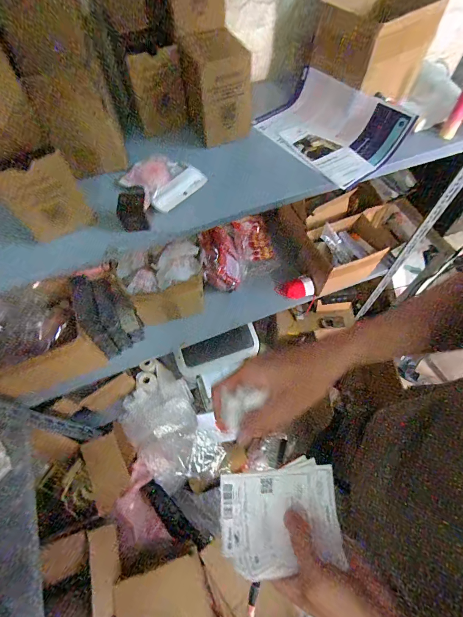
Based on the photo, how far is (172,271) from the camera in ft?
2.857

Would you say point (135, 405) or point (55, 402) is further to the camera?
point (135, 405)

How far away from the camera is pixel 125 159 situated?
0.664m

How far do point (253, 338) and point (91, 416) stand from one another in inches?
28.71

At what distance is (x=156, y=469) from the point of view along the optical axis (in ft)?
4.228

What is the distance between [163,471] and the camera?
1.292 meters

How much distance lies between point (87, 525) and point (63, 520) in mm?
90

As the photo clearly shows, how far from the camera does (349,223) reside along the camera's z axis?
3.205 ft

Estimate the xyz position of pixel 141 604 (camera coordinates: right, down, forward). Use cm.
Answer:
(-29.6, 97.4, 99.9)

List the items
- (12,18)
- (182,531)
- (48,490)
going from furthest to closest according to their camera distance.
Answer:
(182,531) > (48,490) > (12,18)

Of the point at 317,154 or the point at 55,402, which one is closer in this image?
the point at 317,154

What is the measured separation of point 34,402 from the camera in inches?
39.74

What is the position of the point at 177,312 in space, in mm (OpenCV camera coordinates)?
(-176, 14, 992)

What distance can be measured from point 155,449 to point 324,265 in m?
1.031

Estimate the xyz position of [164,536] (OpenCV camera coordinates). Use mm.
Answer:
(-258, 878, 1170)

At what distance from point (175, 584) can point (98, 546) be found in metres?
0.301

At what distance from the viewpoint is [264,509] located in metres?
0.329

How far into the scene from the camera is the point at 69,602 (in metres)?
0.910

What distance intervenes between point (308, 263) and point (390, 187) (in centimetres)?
32.0

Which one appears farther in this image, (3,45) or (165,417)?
(165,417)

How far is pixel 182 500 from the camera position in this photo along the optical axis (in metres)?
1.259

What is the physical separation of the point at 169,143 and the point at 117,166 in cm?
12.4

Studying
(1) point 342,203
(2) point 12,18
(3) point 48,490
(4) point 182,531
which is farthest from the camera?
(4) point 182,531
